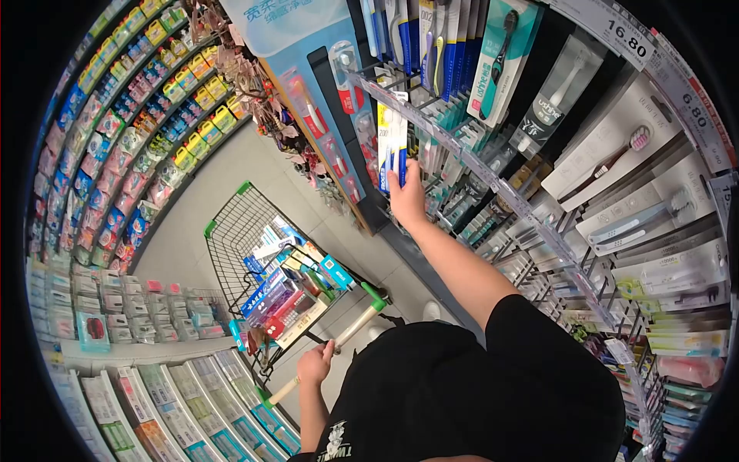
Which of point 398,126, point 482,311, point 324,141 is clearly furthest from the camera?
point 324,141

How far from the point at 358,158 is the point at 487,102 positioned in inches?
22.34

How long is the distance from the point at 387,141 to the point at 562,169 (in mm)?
337

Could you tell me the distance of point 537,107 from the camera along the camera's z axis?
20.2 cm

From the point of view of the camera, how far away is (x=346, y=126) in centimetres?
59.7

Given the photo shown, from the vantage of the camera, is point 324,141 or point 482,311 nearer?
point 482,311

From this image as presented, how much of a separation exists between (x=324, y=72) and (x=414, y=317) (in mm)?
1438

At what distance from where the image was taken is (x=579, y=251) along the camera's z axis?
0.34 metres

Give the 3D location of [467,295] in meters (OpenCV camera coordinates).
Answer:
(0.146, 0.103, 0.407)

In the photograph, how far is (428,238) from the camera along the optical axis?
0.44 meters

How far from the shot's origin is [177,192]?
2.05 metres

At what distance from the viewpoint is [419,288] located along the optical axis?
1540 mm

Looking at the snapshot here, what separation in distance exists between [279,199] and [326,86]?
1.68 m

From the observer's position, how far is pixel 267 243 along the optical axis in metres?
1.12

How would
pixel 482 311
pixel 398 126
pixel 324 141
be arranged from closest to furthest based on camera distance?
1. pixel 482 311
2. pixel 398 126
3. pixel 324 141

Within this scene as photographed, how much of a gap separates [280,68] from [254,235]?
3.526ft

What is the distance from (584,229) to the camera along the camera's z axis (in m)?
0.25

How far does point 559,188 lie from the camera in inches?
10.15

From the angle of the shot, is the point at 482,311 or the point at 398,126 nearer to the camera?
the point at 482,311

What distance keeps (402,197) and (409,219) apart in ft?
0.15

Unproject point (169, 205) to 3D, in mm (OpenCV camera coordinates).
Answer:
(-2873, -445, 2087)

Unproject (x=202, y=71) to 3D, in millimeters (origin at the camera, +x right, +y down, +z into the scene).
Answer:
(-1783, -1619, 1288)
